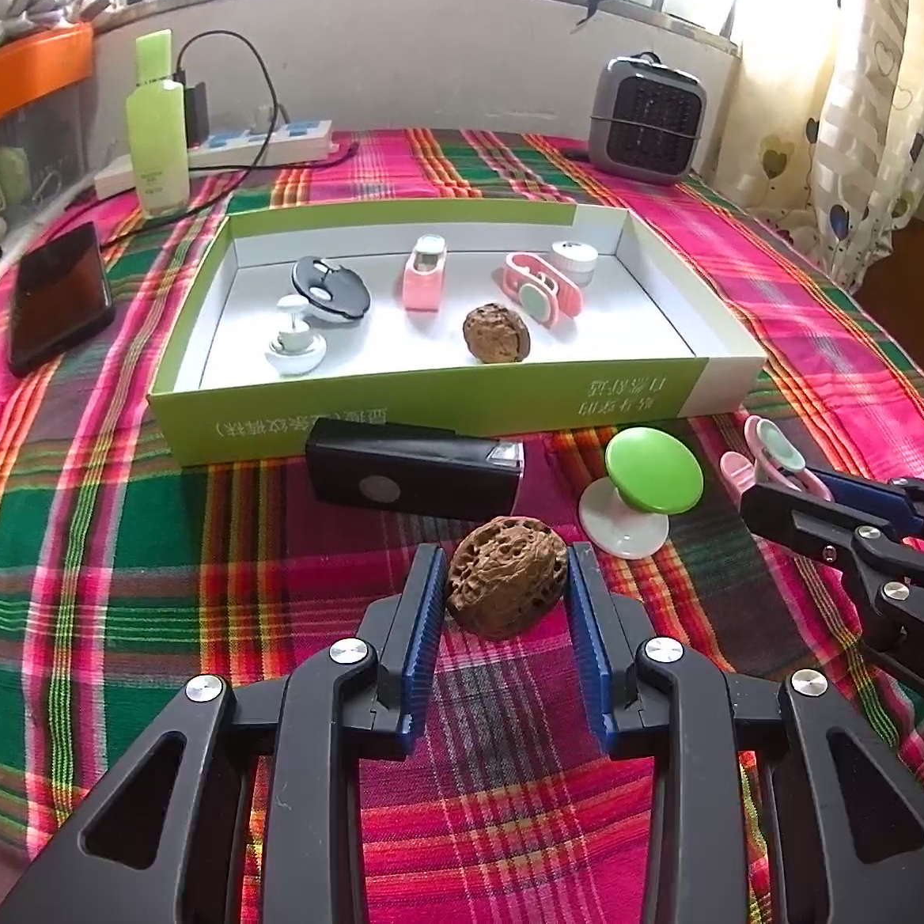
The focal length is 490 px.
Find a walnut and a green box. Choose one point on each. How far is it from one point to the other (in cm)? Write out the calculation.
Walnut: at (509, 572), depth ≈ 10.7 cm
Green box: at (650, 293), depth ≈ 27.1 cm
Difference across the image ≈ 14.2 cm
Depth difference = 27.1 - 10.7 = 16.4 cm
Straight-line distance = √(difference across the image² + depth difference²) = √(14.2² + 16.4²) = 21.7 cm
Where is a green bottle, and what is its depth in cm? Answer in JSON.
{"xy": [153, 107], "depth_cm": 22.7}
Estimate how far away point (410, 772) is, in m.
0.10
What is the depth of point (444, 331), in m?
0.22
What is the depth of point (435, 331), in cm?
22.1
